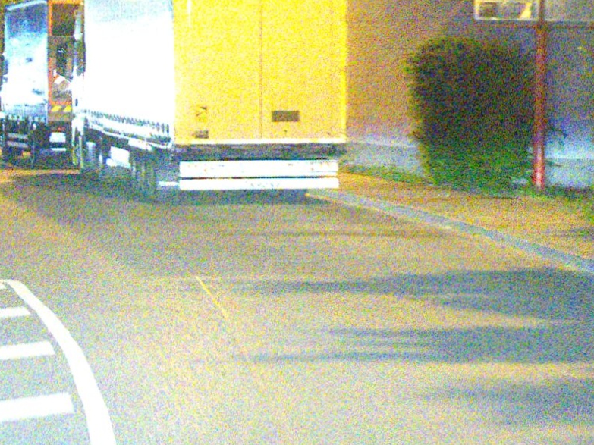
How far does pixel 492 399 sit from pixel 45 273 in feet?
31.3

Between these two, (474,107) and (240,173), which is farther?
(474,107)

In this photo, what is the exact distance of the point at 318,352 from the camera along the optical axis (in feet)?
53.0

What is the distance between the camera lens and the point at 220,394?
1391 centimetres

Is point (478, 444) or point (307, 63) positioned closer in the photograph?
point (478, 444)

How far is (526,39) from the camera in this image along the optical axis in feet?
136

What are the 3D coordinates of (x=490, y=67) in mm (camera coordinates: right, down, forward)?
(2974, -2386, 40298)

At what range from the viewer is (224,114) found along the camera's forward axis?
3763 cm

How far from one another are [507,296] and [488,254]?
4980 millimetres

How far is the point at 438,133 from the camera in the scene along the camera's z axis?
42279 mm

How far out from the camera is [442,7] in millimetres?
45754

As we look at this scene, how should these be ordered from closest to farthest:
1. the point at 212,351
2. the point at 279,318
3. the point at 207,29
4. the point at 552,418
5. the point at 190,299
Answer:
the point at 552,418 → the point at 212,351 → the point at 279,318 → the point at 190,299 → the point at 207,29

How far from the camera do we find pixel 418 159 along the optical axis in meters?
47.2

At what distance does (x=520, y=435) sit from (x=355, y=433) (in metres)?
0.78

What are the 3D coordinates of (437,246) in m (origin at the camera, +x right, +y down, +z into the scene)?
(1.44, 0.25, 26.91)

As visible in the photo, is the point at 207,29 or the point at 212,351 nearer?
the point at 212,351

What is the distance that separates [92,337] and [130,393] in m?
3.02

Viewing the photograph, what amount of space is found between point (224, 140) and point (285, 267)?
1383 centimetres

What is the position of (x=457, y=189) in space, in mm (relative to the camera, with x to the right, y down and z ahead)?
(2379, -479, 38775)

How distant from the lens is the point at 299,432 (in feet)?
40.3

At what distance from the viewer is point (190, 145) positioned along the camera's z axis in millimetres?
40176

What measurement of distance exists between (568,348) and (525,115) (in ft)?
77.8

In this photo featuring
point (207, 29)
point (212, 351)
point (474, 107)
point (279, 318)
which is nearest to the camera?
point (212, 351)
